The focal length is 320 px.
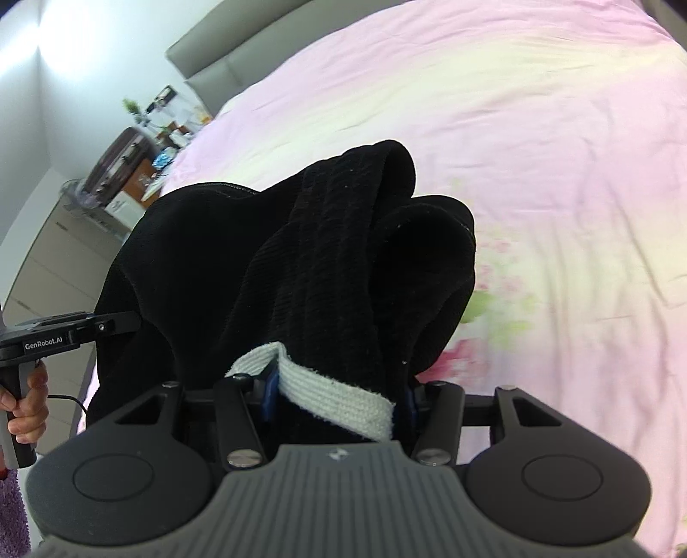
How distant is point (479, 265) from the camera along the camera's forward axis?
0.320 meters

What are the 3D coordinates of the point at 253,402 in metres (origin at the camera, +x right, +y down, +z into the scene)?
(-0.024, 0.032, 0.084)

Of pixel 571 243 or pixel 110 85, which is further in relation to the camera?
pixel 110 85

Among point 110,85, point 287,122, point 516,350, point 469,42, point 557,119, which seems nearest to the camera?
point 516,350

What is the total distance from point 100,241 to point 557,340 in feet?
12.017

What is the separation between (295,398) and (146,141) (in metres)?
2.449

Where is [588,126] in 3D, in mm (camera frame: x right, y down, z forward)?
(354, -234, 301)

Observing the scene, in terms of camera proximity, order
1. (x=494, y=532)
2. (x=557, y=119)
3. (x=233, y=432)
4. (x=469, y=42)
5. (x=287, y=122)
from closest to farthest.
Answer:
(x=494, y=532), (x=233, y=432), (x=557, y=119), (x=469, y=42), (x=287, y=122)

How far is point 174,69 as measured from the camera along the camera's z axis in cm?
132.7

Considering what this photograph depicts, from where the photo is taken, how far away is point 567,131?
319 mm

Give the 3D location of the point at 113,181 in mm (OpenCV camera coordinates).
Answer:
(-1532, -746, 1664)

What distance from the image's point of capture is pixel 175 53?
1.125 m

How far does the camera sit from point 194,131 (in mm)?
1685

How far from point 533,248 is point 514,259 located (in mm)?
26

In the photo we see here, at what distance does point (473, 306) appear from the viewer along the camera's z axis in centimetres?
30.4

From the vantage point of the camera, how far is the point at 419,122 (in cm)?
47.6

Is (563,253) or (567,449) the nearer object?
(567,449)

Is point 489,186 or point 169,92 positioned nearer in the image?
point 489,186

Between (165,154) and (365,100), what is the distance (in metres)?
1.755

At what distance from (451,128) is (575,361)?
384 millimetres

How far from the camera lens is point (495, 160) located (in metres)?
0.369

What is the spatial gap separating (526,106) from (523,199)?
0.645 feet

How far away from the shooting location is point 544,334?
252mm
